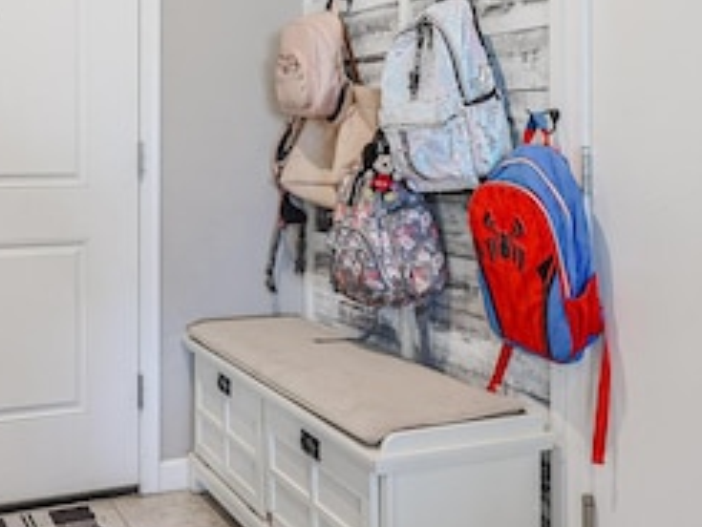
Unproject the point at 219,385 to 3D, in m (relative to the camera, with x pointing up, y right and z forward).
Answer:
(-0.36, -0.40, 2.58)

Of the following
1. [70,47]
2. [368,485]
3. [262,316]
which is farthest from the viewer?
[262,316]

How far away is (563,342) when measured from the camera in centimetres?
187

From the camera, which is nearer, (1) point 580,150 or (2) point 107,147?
(1) point 580,150

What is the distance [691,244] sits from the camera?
1.75 m

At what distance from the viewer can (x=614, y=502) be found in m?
1.97

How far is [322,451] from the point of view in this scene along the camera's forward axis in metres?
2.04

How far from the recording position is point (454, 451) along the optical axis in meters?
1.91

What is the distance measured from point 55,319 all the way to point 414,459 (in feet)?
4.15

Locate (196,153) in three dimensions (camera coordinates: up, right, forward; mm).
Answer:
(362, -511, 2730)

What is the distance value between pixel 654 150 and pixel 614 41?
24 cm

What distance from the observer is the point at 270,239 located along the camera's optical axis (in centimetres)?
291

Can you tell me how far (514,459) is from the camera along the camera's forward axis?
200 cm

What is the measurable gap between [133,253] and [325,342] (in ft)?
2.21

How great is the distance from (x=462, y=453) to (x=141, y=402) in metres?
1.23

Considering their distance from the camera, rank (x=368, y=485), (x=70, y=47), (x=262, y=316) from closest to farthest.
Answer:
(x=368, y=485) < (x=70, y=47) < (x=262, y=316)

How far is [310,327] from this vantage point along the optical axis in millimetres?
2719

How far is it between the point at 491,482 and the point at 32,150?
1546 mm

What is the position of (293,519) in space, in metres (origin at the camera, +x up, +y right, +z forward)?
(-0.62, -0.16, 2.21)

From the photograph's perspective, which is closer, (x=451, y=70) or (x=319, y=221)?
(x=451, y=70)

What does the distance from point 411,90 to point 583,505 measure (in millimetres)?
988

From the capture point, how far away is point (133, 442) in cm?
276

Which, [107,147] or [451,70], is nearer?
[451,70]
